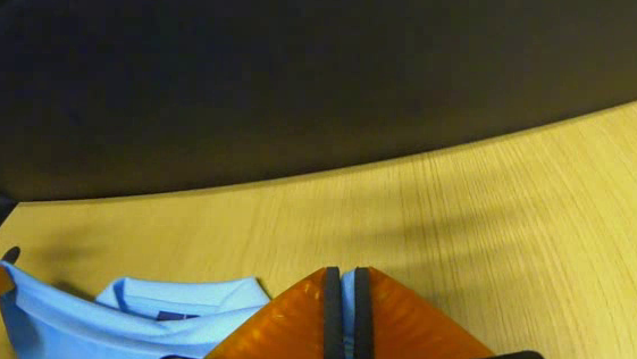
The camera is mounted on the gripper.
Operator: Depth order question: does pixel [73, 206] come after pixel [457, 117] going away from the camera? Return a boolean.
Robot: True
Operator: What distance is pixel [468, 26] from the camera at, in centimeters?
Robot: 17.7 cm
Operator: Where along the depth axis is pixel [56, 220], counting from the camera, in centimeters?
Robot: 38.7 cm
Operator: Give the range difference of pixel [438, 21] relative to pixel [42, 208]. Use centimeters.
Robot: -24.1 cm
